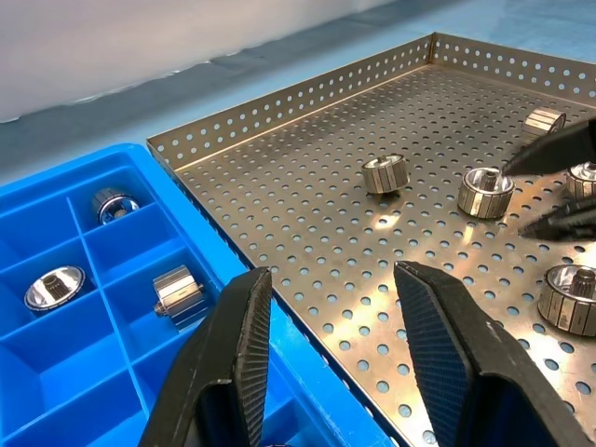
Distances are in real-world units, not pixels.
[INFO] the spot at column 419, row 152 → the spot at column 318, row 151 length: 10.4 centimetres
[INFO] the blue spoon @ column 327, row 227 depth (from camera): blue spoon not found
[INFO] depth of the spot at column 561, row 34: 58.6 centimetres
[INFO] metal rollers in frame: yes
